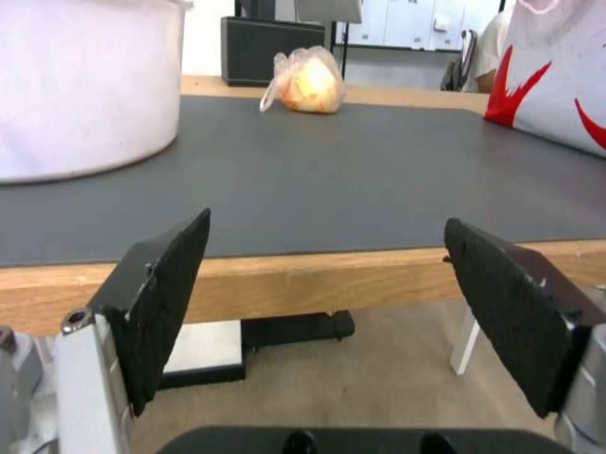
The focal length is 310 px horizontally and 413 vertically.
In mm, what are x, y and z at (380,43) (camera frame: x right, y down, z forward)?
(710, -1260, 2760)

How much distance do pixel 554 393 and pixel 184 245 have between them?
109mm

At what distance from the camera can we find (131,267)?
0.278 ft

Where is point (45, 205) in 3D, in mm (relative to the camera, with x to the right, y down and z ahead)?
(-142, -10, 167)

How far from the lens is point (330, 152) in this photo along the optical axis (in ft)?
0.98

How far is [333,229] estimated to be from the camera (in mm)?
178

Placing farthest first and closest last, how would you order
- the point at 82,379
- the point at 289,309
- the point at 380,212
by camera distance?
the point at 380,212 → the point at 289,309 → the point at 82,379

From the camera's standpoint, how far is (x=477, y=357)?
123.7 centimetres

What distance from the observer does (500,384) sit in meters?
1.15

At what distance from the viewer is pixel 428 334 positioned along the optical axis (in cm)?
131.4

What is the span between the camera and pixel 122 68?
192 millimetres

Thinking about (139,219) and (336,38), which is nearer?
(139,219)

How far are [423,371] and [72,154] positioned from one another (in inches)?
48.81

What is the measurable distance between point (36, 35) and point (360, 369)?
115.8 cm

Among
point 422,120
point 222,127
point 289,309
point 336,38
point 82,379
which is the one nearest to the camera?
point 82,379

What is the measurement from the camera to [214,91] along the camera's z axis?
538 millimetres

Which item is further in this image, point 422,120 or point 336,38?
point 336,38

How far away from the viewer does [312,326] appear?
1273 millimetres

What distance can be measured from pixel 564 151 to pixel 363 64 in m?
2.92

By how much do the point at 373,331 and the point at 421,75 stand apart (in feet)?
8.73

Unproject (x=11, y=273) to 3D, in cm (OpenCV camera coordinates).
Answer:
(-11.7, 1.4, 12.1)

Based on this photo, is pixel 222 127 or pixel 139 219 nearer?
pixel 139 219

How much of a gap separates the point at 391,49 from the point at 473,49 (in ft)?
2.81
